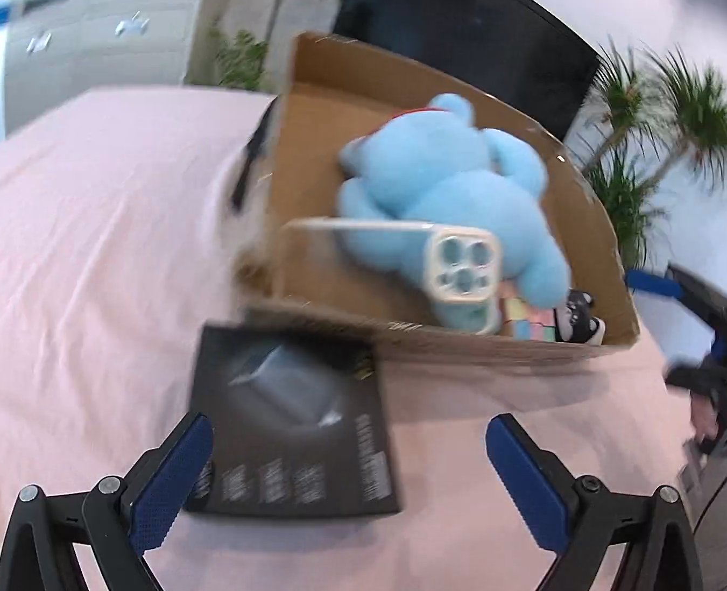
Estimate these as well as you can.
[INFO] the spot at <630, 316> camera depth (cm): 29.0
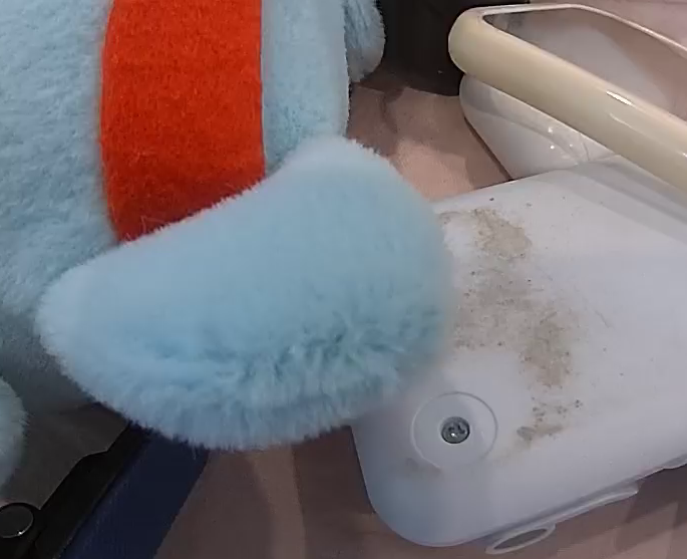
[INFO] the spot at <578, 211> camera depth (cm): 9.5
